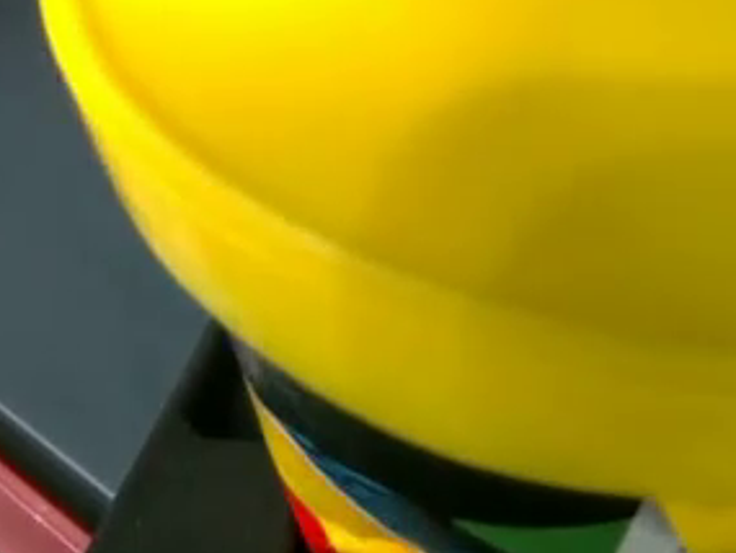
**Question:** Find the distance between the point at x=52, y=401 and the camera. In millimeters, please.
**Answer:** The point at x=52, y=401 sits about 246 millimeters away.

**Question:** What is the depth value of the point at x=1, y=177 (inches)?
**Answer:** I'd say 11.4 inches.

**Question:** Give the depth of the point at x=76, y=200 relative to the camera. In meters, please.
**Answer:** The camera is 0.285 meters from the point at x=76, y=200.

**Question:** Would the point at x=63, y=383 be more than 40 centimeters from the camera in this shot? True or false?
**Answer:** false

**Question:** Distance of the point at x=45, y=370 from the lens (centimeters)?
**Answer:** It's 25.2 centimeters away.

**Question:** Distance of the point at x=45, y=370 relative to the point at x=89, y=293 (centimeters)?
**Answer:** Approximately 2.7 centimeters.

